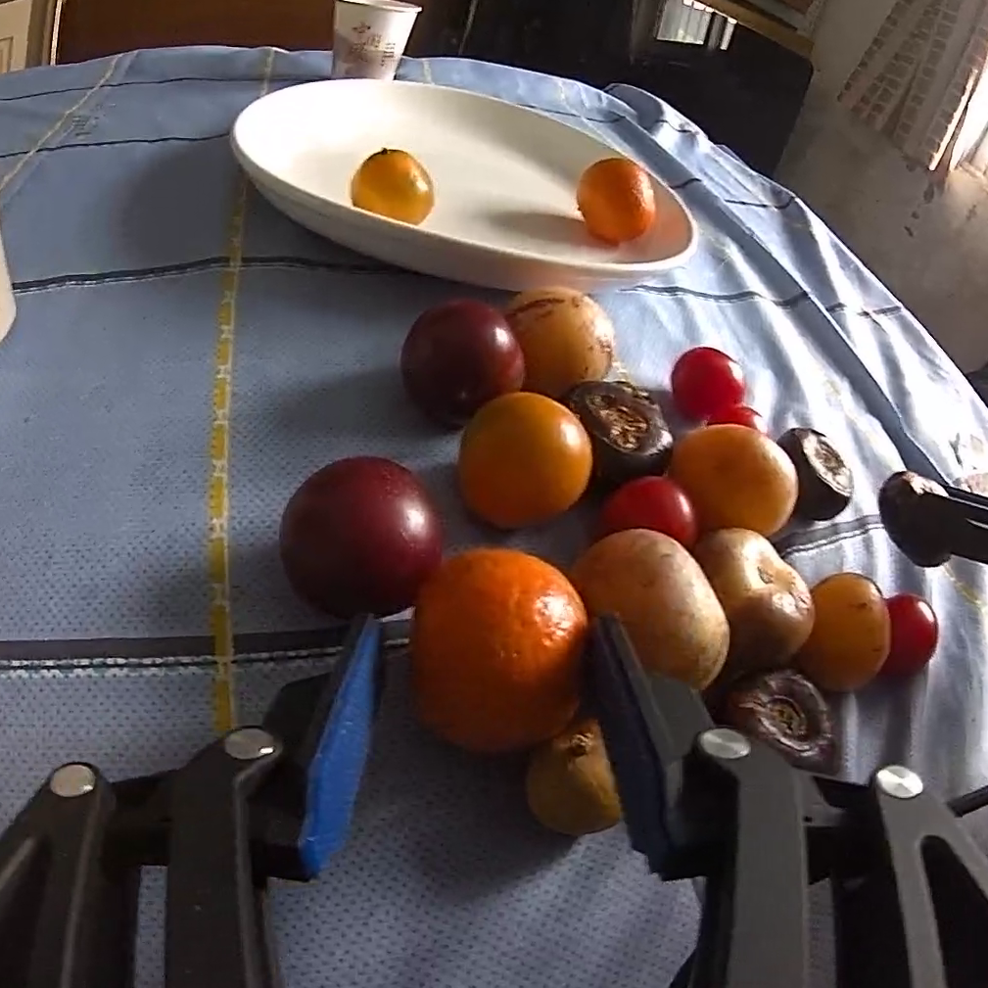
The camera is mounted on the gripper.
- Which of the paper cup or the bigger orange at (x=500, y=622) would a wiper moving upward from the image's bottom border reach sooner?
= the bigger orange
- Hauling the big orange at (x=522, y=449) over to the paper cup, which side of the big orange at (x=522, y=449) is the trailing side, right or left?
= right
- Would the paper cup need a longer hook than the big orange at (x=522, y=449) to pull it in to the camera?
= yes
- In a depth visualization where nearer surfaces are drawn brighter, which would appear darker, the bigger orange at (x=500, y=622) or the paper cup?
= the paper cup
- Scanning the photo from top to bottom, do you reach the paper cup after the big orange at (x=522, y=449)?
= no
